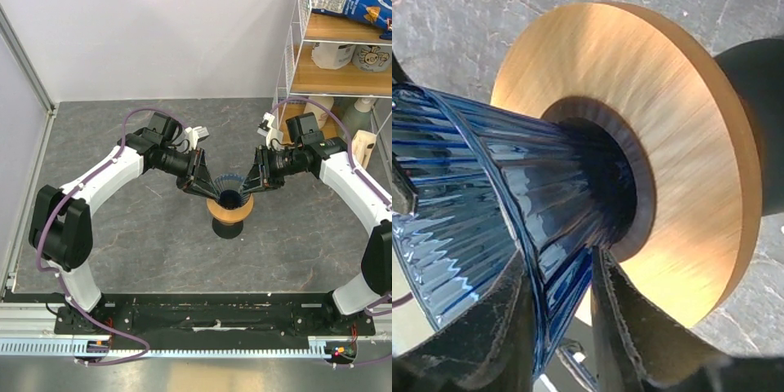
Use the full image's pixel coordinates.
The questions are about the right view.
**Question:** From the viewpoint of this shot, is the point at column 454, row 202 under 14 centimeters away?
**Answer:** No.

